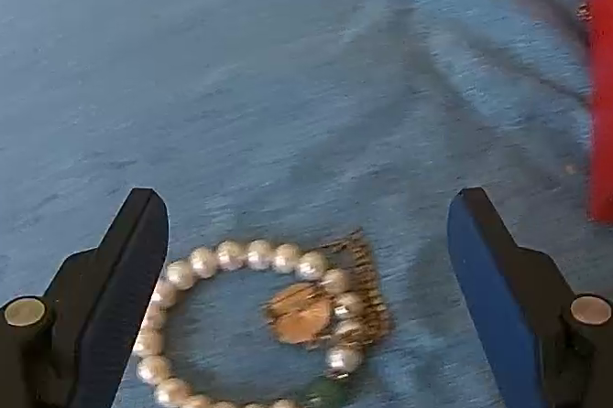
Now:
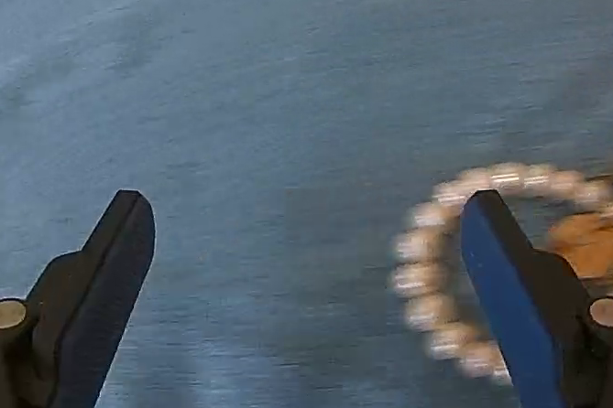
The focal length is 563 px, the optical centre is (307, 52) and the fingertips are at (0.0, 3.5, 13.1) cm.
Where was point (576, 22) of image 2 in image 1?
[329, 94]
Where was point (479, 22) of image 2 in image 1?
[226, 111]
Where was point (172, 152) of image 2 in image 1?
out of view
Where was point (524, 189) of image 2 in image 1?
[247, 264]
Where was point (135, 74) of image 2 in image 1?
out of view
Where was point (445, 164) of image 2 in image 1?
[178, 246]
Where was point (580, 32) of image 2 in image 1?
[332, 103]
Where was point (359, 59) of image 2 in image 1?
[118, 160]
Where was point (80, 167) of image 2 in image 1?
out of view
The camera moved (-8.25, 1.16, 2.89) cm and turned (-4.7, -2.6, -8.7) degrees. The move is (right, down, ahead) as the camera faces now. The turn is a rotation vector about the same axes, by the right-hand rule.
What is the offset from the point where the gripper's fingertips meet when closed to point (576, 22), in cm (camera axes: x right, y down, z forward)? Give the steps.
Same point in image 1: (329, 94)
Lens distortion: too large to triangulate
Estimated depth ≈ 18.9 cm
Right of the camera ≈ 9.8 cm
Down from the camera ≈ -1.1 cm
Offset = (right, down, depth) - fingertips = (9.8, -1.1, 18.9) - (0.0, 3.5, 13.1) = (9.8, -4.6, 5.8) cm
Between the fingers? no
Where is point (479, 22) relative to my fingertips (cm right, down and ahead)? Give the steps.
Same point in image 1: (226, 111)
Lens distortion: small
Corrected for the turn = (226, 111) rotated by (4.7, 2.6, 8.7) degrees = (248, 54)
Shift in x = 248 - 479 = -231 px
Pixels from centre = 248 - 307 = -59 px
Depth = (focal length * move right - pixels from centre * move ahead) / shift = (563 * (-8.25) - (-59) * 2.89) / (-231) = (-4644.75 - (-170.51)) / (-231) = -4474.24 / (-231) = 19.4 cm
Right of the camera ≈ 6.1 cm
Down from the camera ≈ -1.1 cm
Offset = (right, down, depth) - fingertips = (6.1, -1.1, 19.4) - (0.0, 3.5, 13.1) = (6.1, -4.6, 6.3) cm
Between the fingers? no
